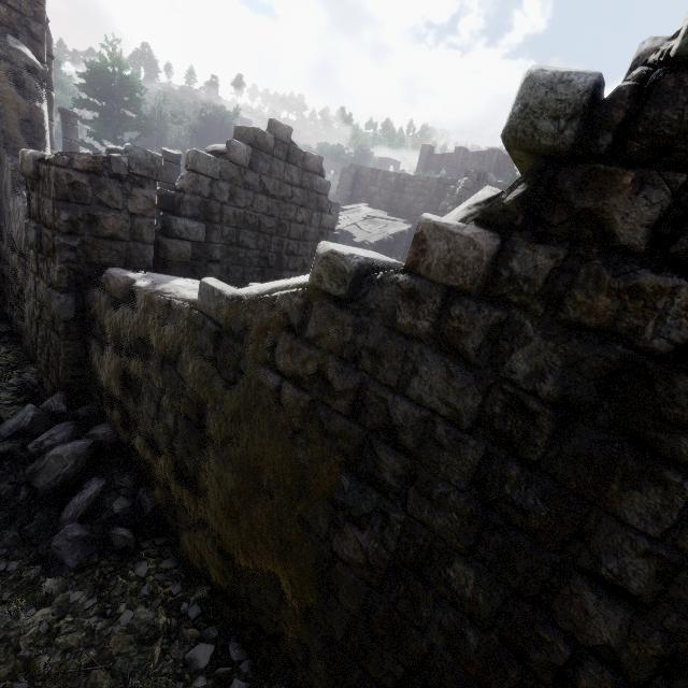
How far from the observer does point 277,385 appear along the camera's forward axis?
10.5 feet

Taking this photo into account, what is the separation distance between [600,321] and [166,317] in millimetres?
4246

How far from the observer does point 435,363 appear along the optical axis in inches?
91.3

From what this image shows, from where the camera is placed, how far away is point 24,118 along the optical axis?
711 cm

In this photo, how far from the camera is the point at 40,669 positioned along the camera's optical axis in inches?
130

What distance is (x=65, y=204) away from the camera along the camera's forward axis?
15.6ft

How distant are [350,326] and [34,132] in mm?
9313

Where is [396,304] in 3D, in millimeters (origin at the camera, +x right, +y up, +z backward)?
(369, 278, -2436)

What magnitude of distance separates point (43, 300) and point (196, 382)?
12.4 ft

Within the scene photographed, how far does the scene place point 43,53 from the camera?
7.80 m

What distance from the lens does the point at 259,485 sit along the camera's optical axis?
3.55m

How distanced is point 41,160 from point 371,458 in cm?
598

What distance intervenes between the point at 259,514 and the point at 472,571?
6.96ft

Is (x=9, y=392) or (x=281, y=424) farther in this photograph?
(x=9, y=392)

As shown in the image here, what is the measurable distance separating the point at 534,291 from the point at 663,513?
1.26 meters

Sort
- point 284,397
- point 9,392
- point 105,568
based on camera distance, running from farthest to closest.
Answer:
1. point 9,392
2. point 105,568
3. point 284,397

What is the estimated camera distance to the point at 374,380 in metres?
2.61

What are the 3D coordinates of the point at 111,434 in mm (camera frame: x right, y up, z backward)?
(-3552, -1386, -5250)

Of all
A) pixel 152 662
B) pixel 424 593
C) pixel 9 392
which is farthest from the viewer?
pixel 9 392

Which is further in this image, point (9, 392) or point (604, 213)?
point (9, 392)

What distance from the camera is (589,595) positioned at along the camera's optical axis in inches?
76.2

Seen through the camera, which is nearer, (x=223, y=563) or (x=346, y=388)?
(x=346, y=388)

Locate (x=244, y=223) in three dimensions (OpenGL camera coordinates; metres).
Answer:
(-2.21, 2.69, -7.64)
